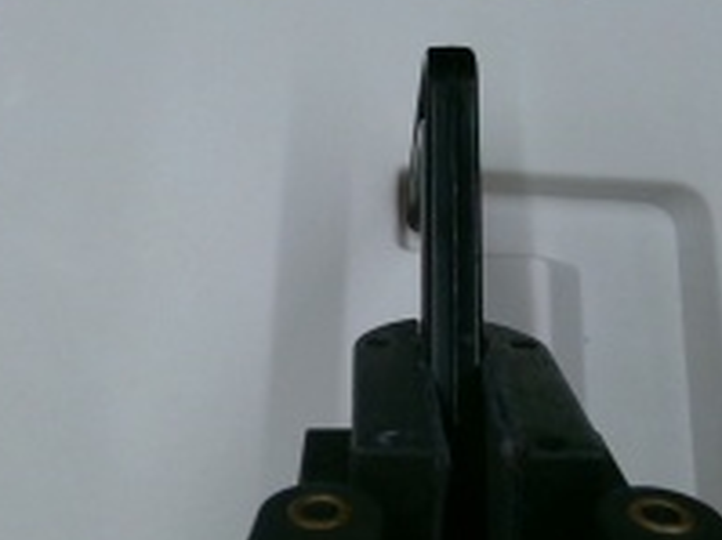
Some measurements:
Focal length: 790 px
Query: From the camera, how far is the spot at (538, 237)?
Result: From the look of it, the spot at (538, 237) is 14.1 cm from the camera.
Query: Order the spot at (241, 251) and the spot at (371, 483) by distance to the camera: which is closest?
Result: Between the spot at (241, 251) and the spot at (371, 483), the one closer to the camera is the spot at (371, 483).
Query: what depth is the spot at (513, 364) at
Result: Seen from the camera, the spot at (513, 364) lies at a depth of 9.0 cm.
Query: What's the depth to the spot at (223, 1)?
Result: The distance between the lens and the spot at (223, 1) is 14.6 cm.
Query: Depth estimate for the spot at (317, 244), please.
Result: The spot at (317, 244) sits 12.8 cm from the camera.
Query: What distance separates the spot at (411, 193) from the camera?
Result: From the look of it, the spot at (411, 193) is 12.8 cm from the camera.
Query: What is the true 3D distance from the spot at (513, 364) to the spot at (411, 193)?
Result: The spot at (513, 364) and the spot at (411, 193) sit about 4.5 cm from each other.
